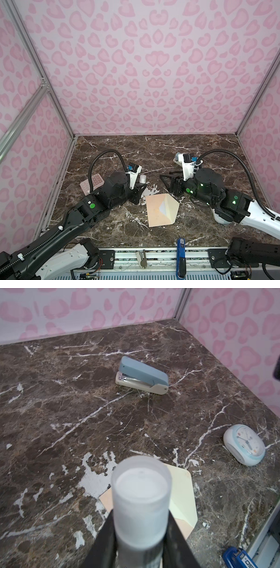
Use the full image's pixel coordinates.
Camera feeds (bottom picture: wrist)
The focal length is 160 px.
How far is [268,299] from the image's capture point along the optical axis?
1.681 feet

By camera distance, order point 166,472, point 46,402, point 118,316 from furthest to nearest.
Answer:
point 118,316, point 46,402, point 166,472

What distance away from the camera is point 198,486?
35.6cm

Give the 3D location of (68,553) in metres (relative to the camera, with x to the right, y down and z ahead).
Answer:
(-0.115, 0.187, 0.249)

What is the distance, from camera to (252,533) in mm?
334

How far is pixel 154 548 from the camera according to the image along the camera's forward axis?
0.229 feet

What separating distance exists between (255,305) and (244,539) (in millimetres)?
672

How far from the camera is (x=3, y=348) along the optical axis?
16.33 inches

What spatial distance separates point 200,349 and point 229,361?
140mm

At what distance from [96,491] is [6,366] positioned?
1.214ft

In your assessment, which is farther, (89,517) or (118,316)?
(118,316)

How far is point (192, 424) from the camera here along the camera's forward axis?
1.448 ft

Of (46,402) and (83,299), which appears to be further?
(83,299)

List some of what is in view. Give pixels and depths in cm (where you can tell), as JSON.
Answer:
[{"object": "white glue stick", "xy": [140, 494]}, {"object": "blue stapler", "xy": [143, 376], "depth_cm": 42.0}, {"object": "white clock", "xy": [245, 444], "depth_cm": 39.7}]

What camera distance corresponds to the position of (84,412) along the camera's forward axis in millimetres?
378

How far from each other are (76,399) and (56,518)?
0.801 ft

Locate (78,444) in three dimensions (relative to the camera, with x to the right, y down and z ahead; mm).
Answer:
(-133, 34, 336)

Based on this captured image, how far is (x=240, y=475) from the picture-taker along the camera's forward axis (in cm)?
39.8
